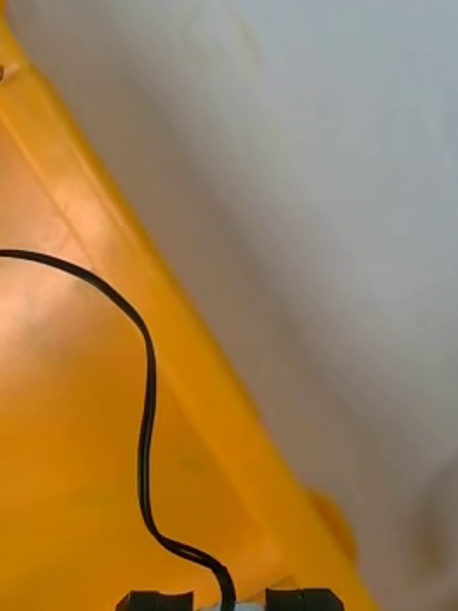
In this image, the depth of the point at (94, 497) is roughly 275 mm.
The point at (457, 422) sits 259 mm from the camera.
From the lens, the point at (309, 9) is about 242 mm away.
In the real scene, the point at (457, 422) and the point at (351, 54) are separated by 143 mm, point to point.
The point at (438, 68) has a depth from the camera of 241 mm.
